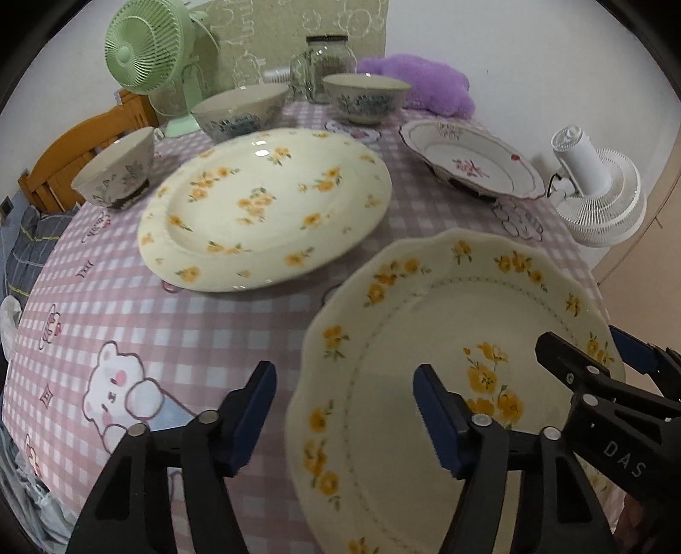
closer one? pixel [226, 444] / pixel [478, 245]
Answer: pixel [226, 444]
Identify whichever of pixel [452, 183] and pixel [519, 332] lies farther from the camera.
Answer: Pixel [452, 183] is the more distant one.
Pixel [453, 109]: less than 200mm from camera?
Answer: no
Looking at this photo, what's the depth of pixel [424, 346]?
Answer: 135mm.
